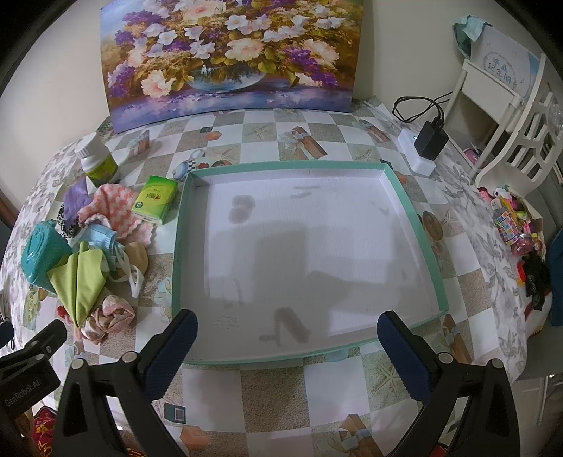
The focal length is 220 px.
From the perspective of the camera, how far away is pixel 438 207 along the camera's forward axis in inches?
12.06

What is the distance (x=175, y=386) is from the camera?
166mm

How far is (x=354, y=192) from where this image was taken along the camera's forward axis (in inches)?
11.62

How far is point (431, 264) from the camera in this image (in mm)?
227

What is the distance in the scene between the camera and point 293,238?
0.832 ft

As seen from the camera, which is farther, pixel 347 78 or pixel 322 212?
pixel 347 78

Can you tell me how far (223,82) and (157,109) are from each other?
0.170 meters

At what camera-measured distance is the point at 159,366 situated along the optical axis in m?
0.064

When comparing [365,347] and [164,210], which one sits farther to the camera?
[164,210]

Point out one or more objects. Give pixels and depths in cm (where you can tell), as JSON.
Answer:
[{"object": "charger", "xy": [431, 141], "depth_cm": 28.8}, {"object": "blue face mask", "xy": [101, 237], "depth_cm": 20.0}, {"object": "floral pink scrunchie", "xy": [110, 316], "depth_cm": 17.2}, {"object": "green cloth", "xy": [79, 277]}, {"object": "shallow teal-rimmed box", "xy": [404, 246], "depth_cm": 25.9}, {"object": "flower painting", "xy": [229, 59]}]

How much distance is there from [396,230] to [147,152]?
18.02 inches

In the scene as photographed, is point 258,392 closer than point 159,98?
Yes

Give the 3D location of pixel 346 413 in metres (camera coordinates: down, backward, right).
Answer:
(0.167, -0.163, 0.062)

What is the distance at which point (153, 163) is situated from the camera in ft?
1.028

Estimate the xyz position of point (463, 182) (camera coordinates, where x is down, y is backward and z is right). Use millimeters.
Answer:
(-153, -360, 420)

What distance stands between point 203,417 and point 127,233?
0.796ft

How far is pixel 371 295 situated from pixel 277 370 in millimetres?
130

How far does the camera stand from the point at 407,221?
0.268 metres
